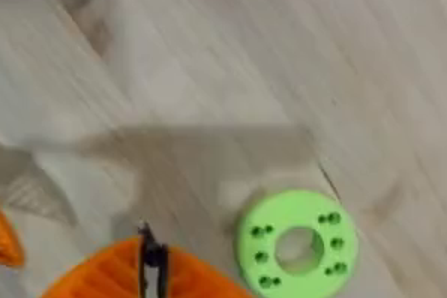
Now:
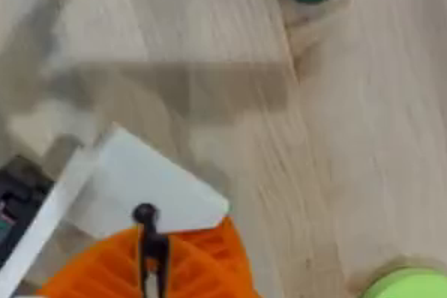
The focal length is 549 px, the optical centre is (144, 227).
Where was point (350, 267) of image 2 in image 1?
[216, 212]
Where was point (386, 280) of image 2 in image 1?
[248, 212]
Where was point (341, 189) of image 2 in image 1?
[177, 140]
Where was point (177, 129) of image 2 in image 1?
[8, 132]
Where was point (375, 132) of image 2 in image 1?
[188, 79]
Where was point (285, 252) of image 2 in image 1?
[148, 214]
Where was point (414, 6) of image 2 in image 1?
out of view
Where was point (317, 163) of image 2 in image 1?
[146, 124]
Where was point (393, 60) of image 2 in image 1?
[178, 11]
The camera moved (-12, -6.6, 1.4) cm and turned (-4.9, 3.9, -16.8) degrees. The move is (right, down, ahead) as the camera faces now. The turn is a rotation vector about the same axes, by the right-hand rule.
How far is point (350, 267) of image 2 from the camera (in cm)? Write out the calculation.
Match in image 1: (216, 212)
Lens distortion: small
Corrected for the turn = (216, 212) rotated by (4.9, -3.9, 16.8) degrees = (187, 182)
Disparity in x = 187 − 350 = -163 px
Pixels from centre = 187 − 144 = 43 px
Depth = (focal length × move right − pixels from centre × move ahead) ÷ disparity = (549 × (-12) − 43 × 1.4) ÷ (-163) = (-6588 − 60.2) ÷ (-163) = -6648.2 ÷ (-163) = 40.8 cm
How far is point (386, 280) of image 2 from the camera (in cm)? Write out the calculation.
Match in image 1: (248, 212)
Lens distortion: small
Corrected for the turn = (248, 212) rotated by (4.9, -3.9, 16.8) degrees = (217, 191)
Disparity in x = 217 − 386 = -169 px
Pixels from centre = 217 − 144 = 73 px
Depth = (focal length × move right − pixels from centre × move ahead) ÷ disparity = (549 × (-12) − 73 × 1.4) ÷ (-169) = (-6588 − 102.2) ÷ (-169) = -6690.2 ÷ (-169) = 39.6 cm
